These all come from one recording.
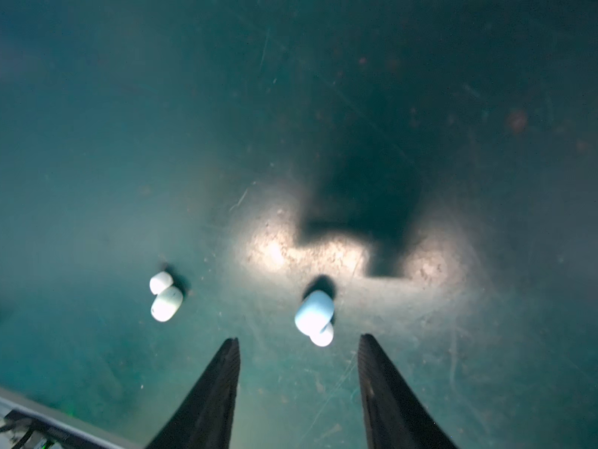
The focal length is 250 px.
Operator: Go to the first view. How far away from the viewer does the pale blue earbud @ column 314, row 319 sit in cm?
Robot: approximately 11.9cm
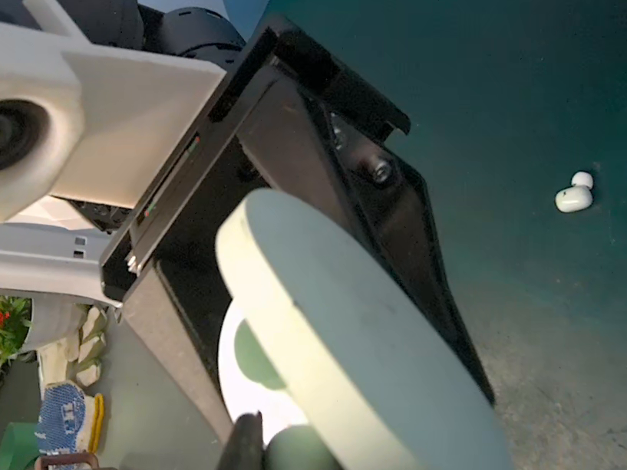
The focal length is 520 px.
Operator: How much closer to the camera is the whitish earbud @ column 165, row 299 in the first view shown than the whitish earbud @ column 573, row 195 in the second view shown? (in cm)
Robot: 20.7cm
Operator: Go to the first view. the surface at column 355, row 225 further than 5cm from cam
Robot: yes
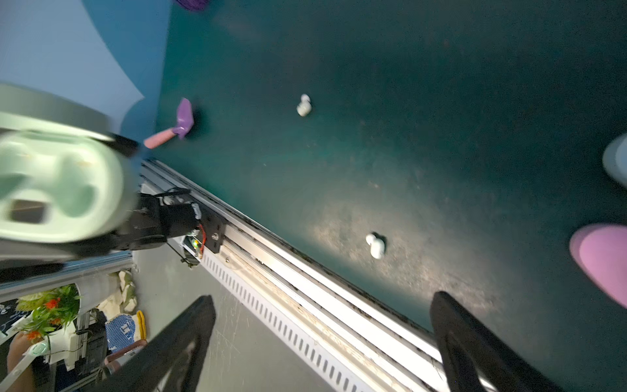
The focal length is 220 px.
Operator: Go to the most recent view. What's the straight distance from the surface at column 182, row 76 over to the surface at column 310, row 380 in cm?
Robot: approximately 63.8cm
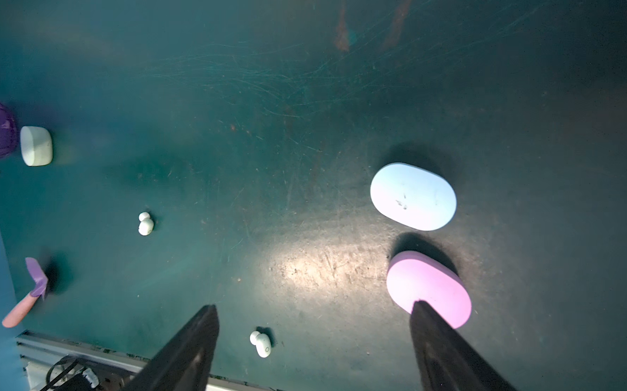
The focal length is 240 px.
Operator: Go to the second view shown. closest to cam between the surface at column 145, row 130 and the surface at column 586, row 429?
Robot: the surface at column 145, row 130
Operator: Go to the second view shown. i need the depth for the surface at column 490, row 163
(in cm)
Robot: approximately 41.0cm
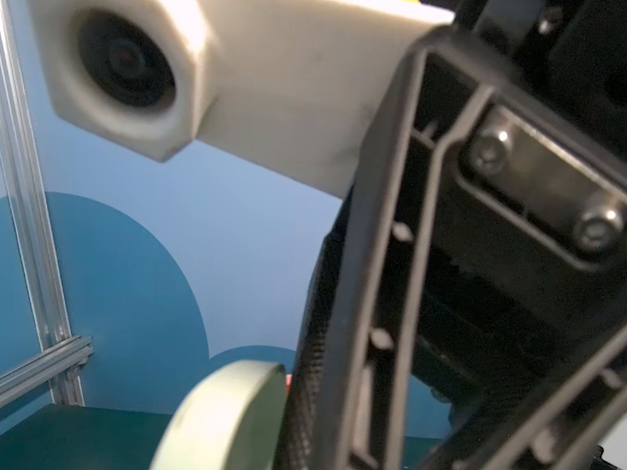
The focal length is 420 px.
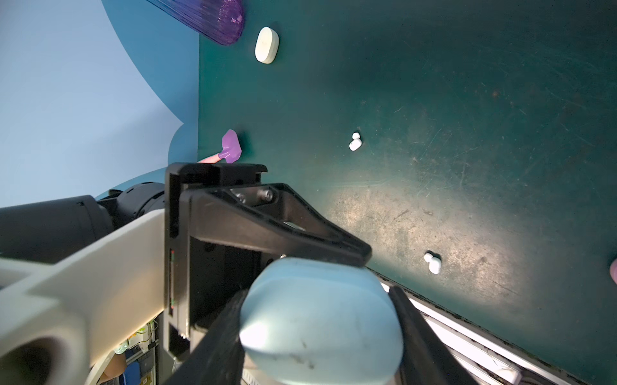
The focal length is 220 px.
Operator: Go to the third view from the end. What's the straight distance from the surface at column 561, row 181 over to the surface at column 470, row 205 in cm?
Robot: approximately 5.4cm
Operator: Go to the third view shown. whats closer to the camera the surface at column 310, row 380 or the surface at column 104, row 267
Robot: the surface at column 310, row 380
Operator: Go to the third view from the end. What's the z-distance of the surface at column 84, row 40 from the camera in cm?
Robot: approximately 31.2cm
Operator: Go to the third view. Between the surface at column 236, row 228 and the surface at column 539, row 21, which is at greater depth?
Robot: the surface at column 236, row 228
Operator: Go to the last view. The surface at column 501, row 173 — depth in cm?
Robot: approximately 26.7cm
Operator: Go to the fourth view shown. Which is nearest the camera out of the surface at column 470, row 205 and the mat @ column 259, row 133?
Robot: the surface at column 470, row 205
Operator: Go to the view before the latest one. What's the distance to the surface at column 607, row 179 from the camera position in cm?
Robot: approximately 6.8cm
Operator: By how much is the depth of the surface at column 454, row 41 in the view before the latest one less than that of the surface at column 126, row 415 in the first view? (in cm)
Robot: 16.2cm
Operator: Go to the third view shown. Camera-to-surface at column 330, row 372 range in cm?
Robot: approximately 30.4cm
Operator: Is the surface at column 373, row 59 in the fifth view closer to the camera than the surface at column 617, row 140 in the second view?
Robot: yes
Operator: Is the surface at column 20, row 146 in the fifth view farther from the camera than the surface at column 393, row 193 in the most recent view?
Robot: yes
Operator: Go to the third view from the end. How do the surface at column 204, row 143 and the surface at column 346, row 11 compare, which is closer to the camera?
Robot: the surface at column 346, row 11
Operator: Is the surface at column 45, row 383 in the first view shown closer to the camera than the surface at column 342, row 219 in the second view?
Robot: no
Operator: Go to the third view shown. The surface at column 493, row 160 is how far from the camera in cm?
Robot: approximately 21.4cm
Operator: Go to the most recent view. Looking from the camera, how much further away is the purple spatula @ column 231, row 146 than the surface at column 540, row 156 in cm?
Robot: approximately 28.4cm
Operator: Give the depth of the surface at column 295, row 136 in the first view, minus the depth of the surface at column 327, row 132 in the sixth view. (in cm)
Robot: -29.2cm
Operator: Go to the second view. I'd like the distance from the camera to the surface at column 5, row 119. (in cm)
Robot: approximately 10.2cm
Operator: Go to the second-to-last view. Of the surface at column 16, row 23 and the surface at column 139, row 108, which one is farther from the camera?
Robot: the surface at column 16, row 23
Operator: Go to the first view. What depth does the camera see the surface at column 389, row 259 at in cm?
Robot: approximately 11.3cm
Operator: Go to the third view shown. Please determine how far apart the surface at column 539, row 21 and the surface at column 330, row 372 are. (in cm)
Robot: approximately 43.6cm
